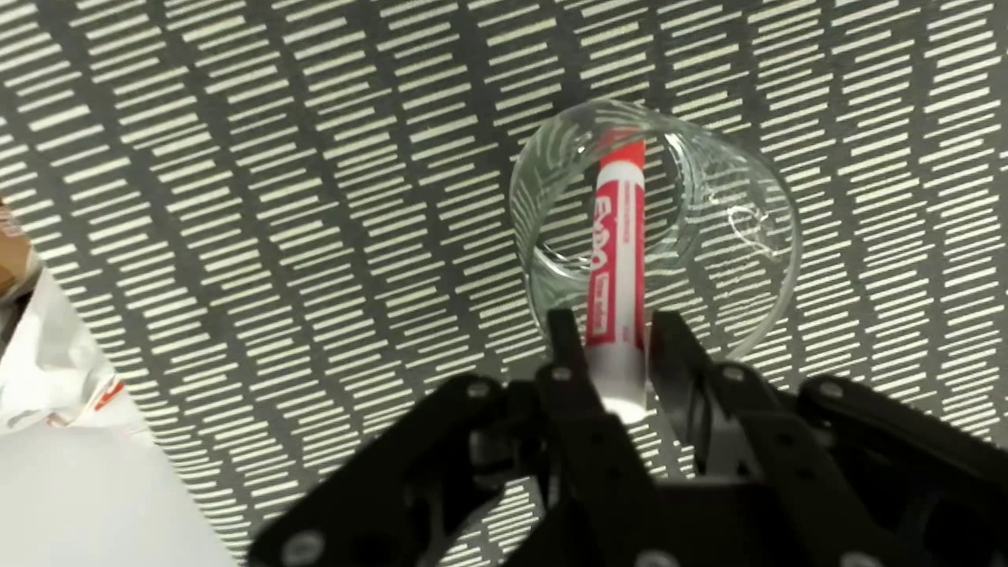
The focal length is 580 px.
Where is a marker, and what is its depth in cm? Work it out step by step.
Position in the image: (618, 260)
Endpoints: (589, 283), (644, 282)
Apparent size = sqrt((644 - 589)^2 + (283 - 282)^2) = 55 px
True size ≈ 1.7 cm
Distance from the camera = focal length * true size / apparent size = 580 * 1.7 / 55 = 17.9 cm
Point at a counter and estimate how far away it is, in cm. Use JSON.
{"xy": [315, 237], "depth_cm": 24.0}
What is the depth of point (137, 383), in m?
0.26
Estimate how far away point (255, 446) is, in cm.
27.3
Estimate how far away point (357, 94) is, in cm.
22.2
